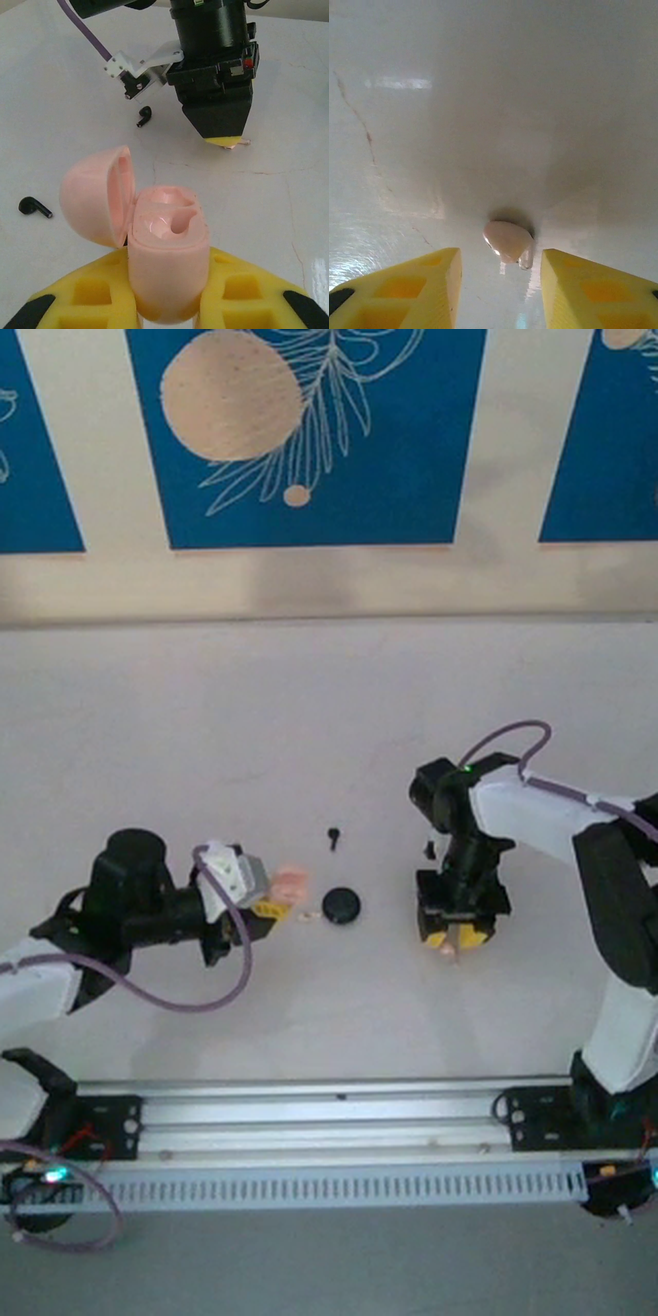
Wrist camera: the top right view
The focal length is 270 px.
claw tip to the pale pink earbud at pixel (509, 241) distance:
7 mm
